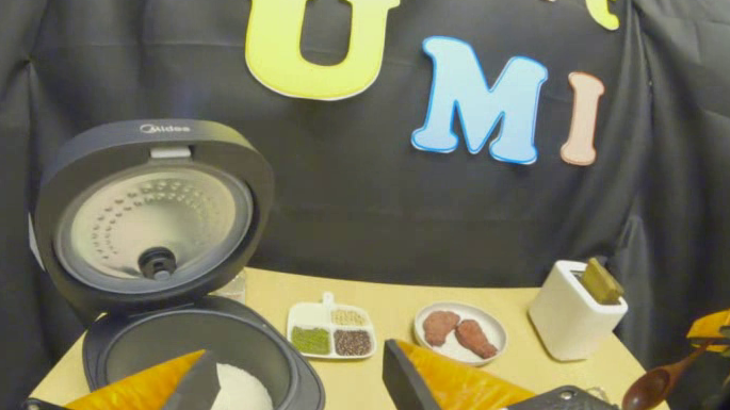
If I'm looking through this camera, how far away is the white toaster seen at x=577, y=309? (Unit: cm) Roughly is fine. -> ~57 cm
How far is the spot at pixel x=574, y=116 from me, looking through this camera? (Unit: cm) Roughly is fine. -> ~82 cm
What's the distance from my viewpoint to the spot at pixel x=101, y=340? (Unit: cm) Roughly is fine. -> ~28 cm
